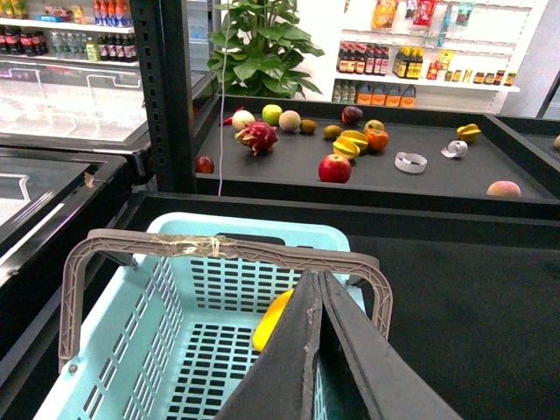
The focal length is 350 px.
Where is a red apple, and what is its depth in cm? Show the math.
Location: (335, 168)
Edges: (318, 168), (351, 168)
Size in the image = 351 - 318 = 33 px
Actual size: about 9.5 cm
Depth = focal length * actual size / size in the image = 350 * 9.5 / 33 = 100.8 cm
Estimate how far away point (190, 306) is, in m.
0.601
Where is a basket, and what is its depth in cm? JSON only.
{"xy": [166, 353], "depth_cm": 51.6}
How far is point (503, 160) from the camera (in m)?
1.305
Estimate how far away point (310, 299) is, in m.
0.084
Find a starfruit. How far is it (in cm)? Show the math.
Location: (467, 133)
Edges: (459, 136), (480, 130)
Size in the image = sqrt((480 - 459)^2 + (136 - 130)^2) = 22 px
Actual size: about 9.0 cm
Depth = focal length * actual size / size in the image = 350 * 9.0 / 22 = 143.2 cm
